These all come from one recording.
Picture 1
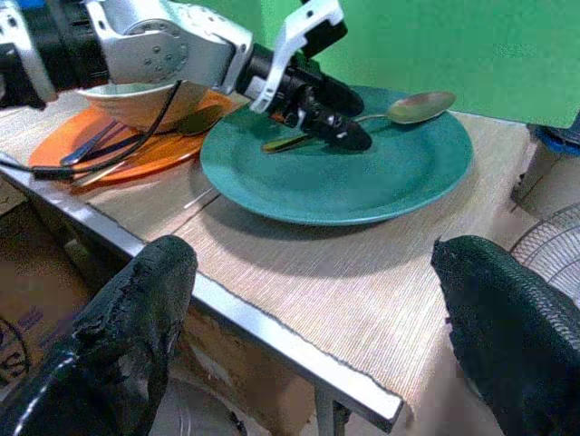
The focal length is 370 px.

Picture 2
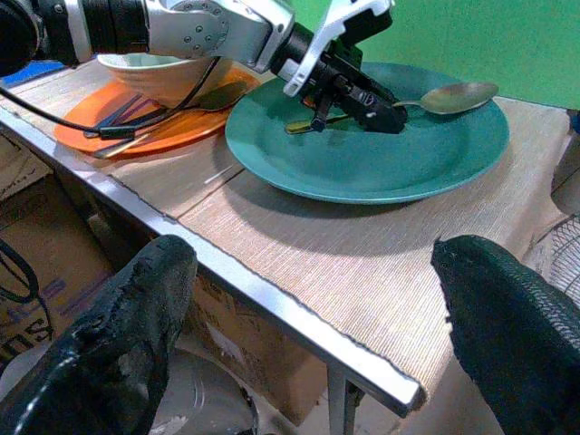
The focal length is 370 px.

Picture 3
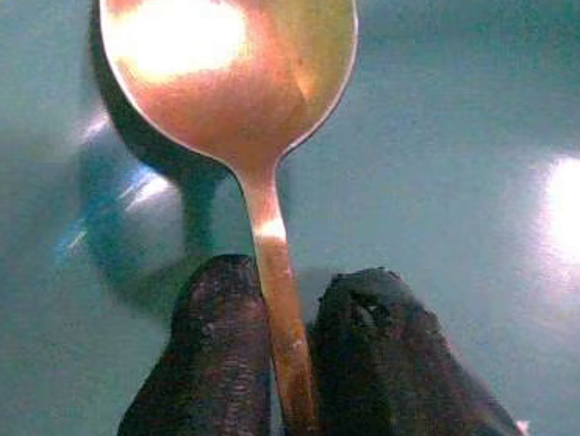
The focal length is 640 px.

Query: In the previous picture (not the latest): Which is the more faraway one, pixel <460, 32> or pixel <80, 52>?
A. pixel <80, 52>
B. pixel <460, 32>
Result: B
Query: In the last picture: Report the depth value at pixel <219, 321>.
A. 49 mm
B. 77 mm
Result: B
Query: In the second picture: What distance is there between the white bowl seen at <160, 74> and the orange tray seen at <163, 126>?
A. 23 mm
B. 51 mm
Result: B
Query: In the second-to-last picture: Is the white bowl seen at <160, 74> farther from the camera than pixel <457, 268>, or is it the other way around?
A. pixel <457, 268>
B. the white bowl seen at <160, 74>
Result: B
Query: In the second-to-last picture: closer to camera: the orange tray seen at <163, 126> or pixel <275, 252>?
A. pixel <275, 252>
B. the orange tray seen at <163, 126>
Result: A
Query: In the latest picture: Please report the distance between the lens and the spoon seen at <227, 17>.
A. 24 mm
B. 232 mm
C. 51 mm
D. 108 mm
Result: D
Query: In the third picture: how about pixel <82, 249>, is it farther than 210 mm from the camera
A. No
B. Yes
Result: A
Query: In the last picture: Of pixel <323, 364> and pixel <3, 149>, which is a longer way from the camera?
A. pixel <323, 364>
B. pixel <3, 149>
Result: B
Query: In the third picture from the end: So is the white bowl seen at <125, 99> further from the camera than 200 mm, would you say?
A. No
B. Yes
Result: B
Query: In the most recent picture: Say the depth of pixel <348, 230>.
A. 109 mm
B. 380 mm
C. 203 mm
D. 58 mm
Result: A
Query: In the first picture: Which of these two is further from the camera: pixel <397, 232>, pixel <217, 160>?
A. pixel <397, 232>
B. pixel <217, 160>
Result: B
